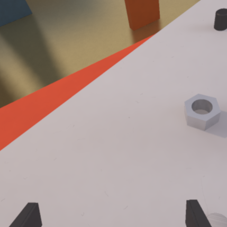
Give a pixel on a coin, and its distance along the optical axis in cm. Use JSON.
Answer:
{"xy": [220, 226], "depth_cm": 15.6}

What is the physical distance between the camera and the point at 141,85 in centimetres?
27.4

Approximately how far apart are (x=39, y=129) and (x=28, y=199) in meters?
0.085

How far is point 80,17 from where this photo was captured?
247.1 centimetres

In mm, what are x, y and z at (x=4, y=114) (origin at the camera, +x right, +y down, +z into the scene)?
(-150, 1, 306)

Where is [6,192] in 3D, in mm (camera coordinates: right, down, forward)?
(-107, 80, 223)

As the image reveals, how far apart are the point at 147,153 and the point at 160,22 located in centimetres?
208.0

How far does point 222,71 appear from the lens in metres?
0.256

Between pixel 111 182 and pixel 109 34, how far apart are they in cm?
206.3

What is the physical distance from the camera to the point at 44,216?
0.197m

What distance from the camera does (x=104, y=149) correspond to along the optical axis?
0.742 ft

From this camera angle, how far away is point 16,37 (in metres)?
2.491

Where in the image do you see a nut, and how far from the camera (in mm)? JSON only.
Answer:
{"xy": [202, 104], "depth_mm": 223}

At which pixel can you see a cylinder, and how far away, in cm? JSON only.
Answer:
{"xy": [221, 19], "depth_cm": 29.4}

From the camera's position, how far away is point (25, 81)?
6.260 ft

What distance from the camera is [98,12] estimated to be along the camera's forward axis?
2.441m

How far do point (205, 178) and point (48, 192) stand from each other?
0.148 m
